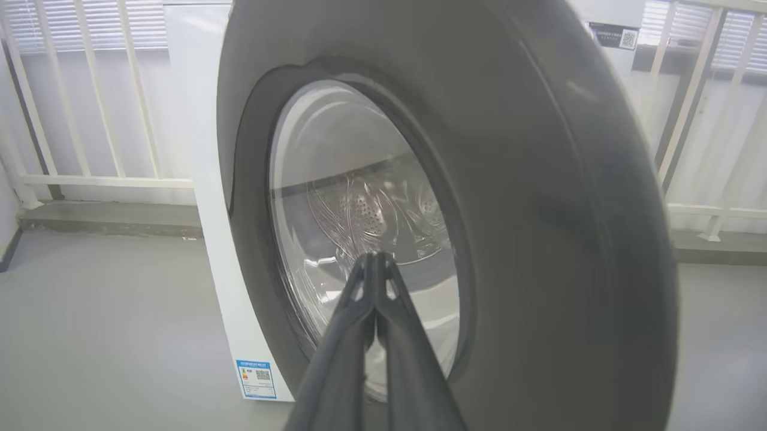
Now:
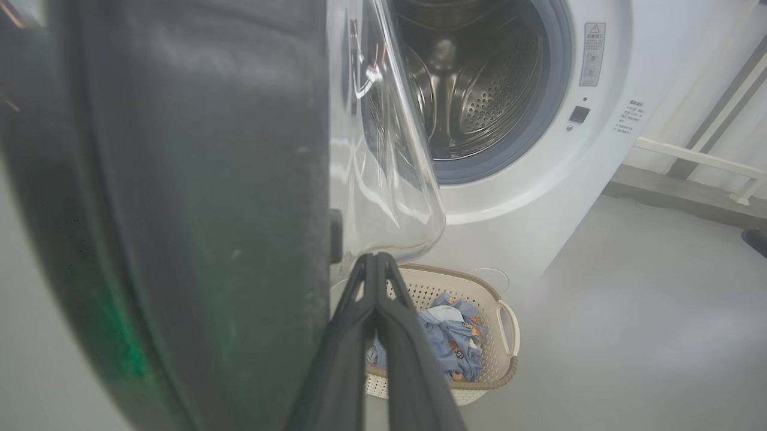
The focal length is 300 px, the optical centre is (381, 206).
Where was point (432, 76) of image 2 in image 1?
[387, 181]
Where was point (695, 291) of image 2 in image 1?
[705, 347]
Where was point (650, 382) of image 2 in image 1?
out of view
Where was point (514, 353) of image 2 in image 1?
out of view
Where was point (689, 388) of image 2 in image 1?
out of view
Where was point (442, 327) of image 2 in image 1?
out of view
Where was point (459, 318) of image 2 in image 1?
out of view
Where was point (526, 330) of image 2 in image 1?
out of view
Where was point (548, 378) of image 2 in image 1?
out of view
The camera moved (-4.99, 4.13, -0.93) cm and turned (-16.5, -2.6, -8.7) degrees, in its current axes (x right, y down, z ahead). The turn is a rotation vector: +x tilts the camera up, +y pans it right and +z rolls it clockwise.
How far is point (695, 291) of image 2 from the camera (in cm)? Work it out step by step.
Same point in image 1: (705, 347)
Lens distortion: too large to triangulate
Depth by eye ≈ 80.6 cm
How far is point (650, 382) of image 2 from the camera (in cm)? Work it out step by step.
Same point in image 1: out of view, so can't triangulate
Depth by eye ≈ 57.7 cm
